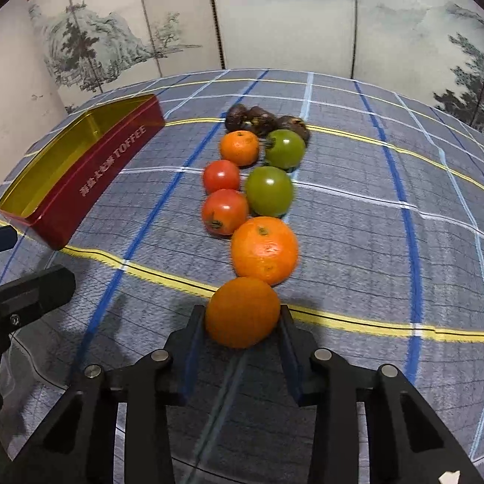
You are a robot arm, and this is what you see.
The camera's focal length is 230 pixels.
(1) I'd like to know the width of the orange at (244,308).
Options: 12.8 cm | 3.3 cm | 5.2 cm | 8.2 cm
Solution: 3.3 cm
